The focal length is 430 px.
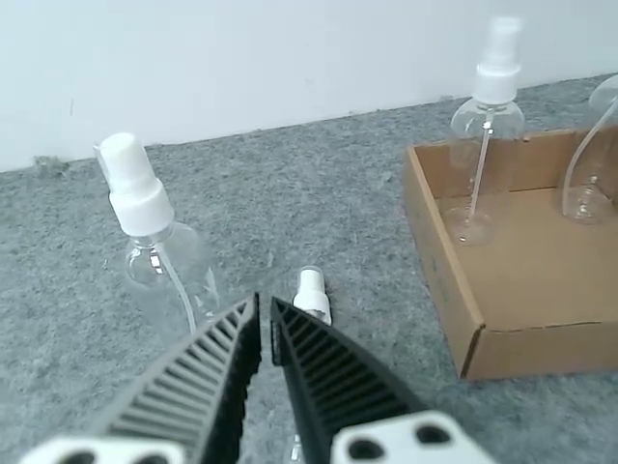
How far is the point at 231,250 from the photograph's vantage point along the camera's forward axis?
433mm

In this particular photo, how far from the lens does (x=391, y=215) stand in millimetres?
437

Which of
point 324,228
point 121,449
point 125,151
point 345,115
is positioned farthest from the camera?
point 345,115

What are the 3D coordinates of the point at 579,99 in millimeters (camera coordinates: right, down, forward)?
(348, -174, 557)

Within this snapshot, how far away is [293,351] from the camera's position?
0.357 ft

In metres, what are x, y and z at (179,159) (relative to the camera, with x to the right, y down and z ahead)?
(-0.162, -0.096, 0.554)

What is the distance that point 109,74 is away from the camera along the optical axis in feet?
1.756

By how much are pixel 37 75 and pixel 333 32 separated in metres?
0.359

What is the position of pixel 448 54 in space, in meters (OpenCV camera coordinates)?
(0.180, -0.230, 0.555)

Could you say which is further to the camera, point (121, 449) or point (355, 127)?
point (355, 127)

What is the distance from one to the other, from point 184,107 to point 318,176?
0.703 ft

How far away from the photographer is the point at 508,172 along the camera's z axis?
1.135 feet

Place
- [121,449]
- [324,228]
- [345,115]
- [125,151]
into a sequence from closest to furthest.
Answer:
[121,449] → [125,151] → [324,228] → [345,115]

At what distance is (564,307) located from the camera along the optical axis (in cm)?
34.0

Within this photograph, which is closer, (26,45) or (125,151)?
(125,151)

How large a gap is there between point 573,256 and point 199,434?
0.384 meters

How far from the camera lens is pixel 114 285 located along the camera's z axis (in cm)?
40.1

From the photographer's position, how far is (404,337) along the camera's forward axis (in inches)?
13.07

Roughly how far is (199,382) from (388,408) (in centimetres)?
4.0

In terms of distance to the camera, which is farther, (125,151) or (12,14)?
(12,14)

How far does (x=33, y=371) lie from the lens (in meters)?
0.348

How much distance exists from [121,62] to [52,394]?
15.09 inches

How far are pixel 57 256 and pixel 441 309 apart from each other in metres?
0.368
